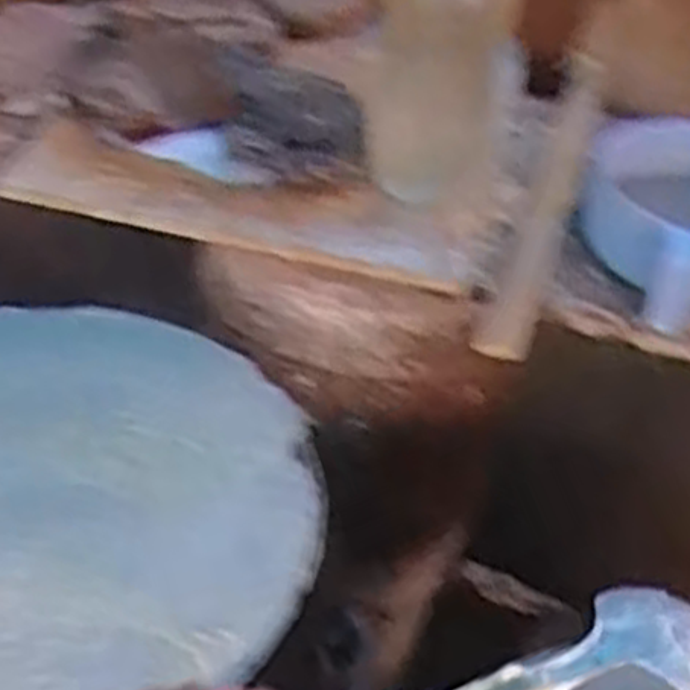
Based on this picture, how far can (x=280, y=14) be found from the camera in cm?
97.7

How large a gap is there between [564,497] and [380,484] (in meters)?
0.246

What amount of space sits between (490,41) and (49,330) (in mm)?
357

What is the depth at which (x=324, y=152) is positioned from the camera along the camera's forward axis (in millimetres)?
796

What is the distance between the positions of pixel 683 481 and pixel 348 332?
0.507 metres

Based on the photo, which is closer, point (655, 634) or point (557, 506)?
point (655, 634)

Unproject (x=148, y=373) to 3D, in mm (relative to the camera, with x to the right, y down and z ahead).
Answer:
(-130, 18, 744)

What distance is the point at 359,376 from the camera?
867mm

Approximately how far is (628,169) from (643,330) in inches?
5.47

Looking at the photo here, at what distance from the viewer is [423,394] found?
0.879 metres

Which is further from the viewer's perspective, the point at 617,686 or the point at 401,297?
the point at 401,297

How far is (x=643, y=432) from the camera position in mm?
1161

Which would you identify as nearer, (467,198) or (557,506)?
(467,198)

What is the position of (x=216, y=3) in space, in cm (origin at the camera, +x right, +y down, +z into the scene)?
(-11.4, -30.2, 98.7)

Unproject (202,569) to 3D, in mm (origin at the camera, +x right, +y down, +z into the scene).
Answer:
(-76, 120, 607)

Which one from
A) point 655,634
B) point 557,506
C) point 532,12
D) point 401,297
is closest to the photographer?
point 655,634

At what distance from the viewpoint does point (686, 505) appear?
1177mm

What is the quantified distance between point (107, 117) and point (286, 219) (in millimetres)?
170

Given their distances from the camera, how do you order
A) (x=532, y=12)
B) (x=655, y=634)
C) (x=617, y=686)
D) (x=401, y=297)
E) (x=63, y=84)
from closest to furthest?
(x=655, y=634) < (x=617, y=686) < (x=401, y=297) < (x=63, y=84) < (x=532, y=12)

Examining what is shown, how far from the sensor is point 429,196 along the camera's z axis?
2.652 feet

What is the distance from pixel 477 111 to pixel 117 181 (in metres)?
0.260

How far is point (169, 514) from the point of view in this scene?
0.640m

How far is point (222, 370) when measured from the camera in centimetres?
74.5
